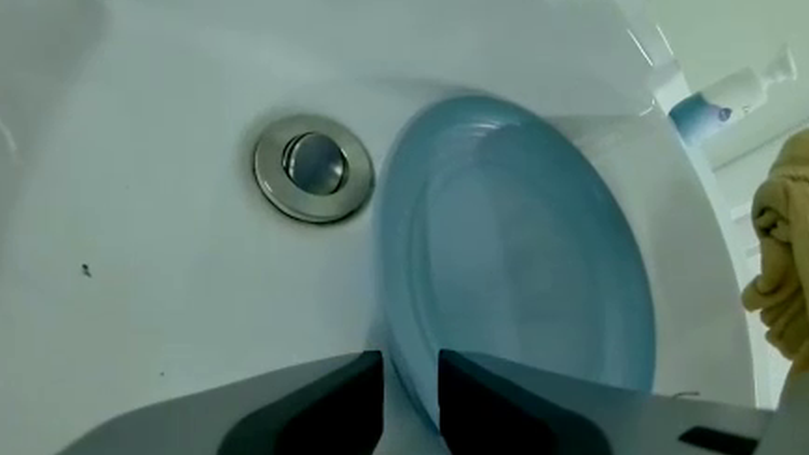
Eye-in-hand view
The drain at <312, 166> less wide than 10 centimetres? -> yes
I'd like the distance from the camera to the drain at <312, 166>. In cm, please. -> 13.6 centimetres
